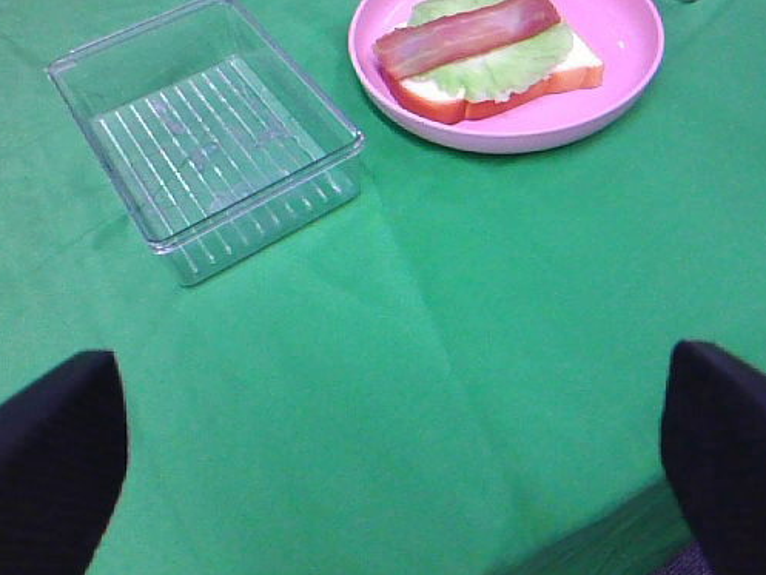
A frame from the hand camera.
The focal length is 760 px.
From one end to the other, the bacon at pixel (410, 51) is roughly 0.13 metres.
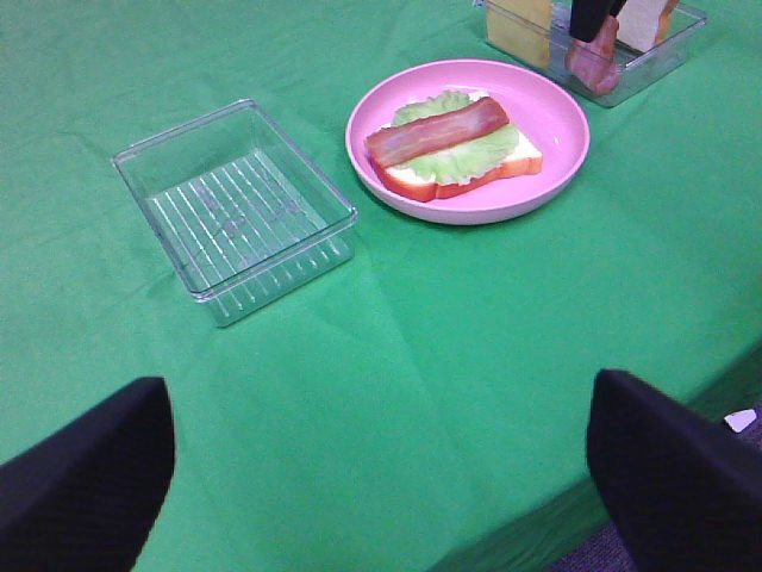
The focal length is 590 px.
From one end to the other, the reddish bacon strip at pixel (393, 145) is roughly 0.13 metres.
